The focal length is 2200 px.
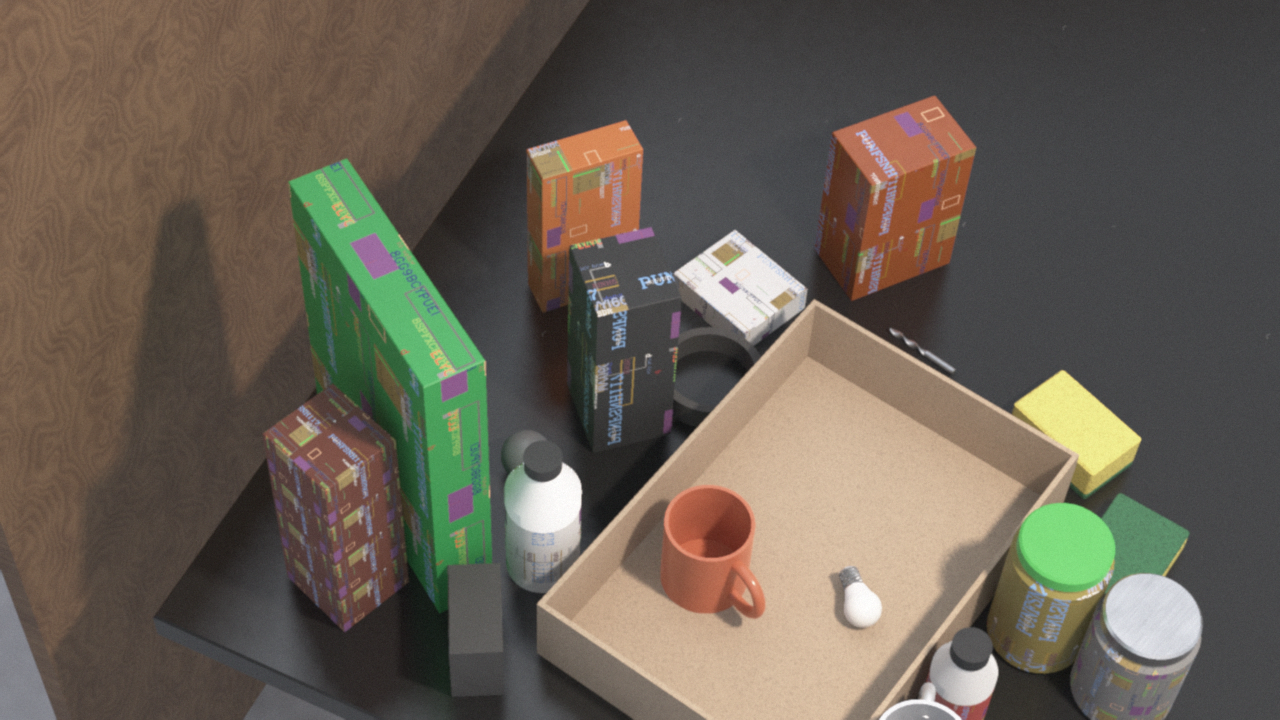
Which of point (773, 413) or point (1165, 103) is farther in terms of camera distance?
point (1165, 103)

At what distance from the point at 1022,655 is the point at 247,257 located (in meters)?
0.763

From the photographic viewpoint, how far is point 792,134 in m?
2.086

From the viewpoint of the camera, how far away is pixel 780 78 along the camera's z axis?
2.130m

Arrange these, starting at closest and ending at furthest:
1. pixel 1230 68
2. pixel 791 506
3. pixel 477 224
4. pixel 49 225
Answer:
pixel 49 225
pixel 791 506
pixel 477 224
pixel 1230 68

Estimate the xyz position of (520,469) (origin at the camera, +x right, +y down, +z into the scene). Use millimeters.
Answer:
(-92, 84, 1692)

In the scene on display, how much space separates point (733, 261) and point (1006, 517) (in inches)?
13.19

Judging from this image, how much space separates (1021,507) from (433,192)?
0.794m

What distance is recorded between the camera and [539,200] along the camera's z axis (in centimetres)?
183.5

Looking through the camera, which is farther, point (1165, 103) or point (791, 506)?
point (1165, 103)

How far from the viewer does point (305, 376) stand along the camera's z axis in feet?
7.190

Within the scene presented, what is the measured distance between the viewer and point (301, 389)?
2.194 metres

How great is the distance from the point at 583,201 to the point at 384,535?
344 mm

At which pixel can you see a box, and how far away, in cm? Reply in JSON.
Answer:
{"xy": [475, 629], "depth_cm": 167.1}

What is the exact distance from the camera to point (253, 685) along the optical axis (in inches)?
93.74

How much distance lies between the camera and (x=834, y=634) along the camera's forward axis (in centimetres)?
175.5

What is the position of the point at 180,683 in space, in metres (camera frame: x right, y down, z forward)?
(-0.457, 0.322, 2.184)

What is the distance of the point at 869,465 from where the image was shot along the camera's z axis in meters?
1.855
